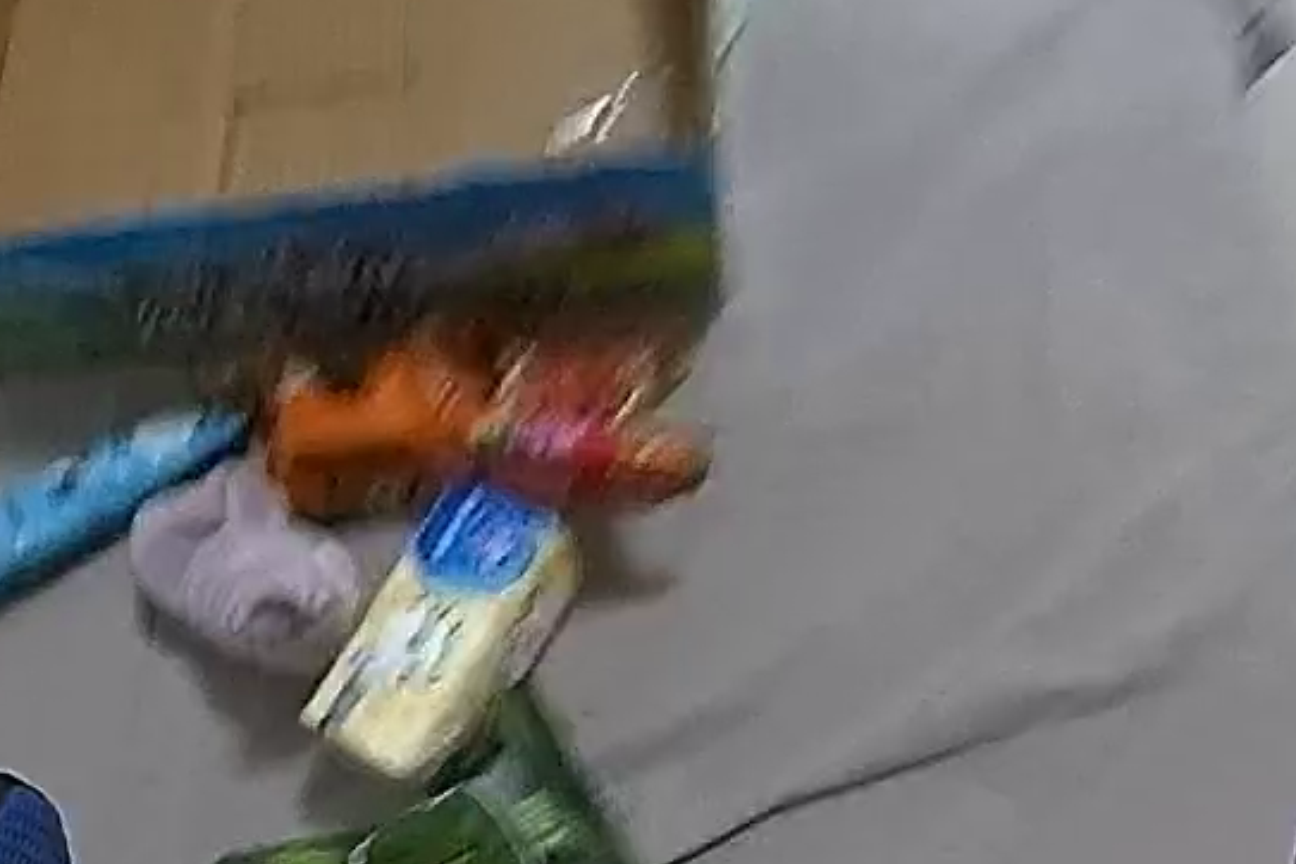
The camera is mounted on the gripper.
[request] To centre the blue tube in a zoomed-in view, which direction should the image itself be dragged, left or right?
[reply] right
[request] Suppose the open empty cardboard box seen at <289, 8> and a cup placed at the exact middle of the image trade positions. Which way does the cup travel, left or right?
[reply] left
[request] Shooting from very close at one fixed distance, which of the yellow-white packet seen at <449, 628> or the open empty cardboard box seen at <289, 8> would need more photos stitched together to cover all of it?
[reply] the open empty cardboard box
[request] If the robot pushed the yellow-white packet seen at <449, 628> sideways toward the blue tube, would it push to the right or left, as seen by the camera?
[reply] left
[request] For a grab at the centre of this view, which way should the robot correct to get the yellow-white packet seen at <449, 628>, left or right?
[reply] left
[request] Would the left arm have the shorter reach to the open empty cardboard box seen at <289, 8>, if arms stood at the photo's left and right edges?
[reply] yes
